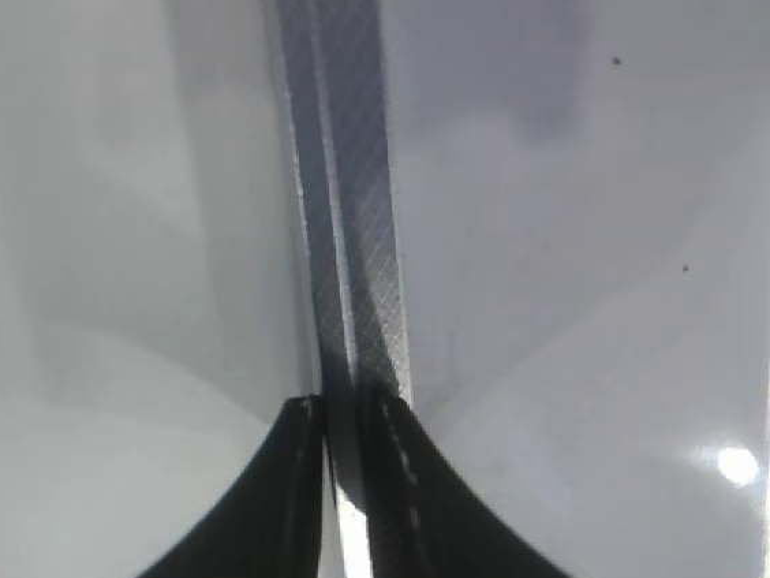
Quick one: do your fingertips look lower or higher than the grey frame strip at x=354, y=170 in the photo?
Lower.
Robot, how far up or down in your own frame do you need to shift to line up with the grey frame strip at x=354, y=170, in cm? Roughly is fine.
Up: 5 cm.
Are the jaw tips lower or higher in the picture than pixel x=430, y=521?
Higher.
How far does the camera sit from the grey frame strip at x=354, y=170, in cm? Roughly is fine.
11 cm.
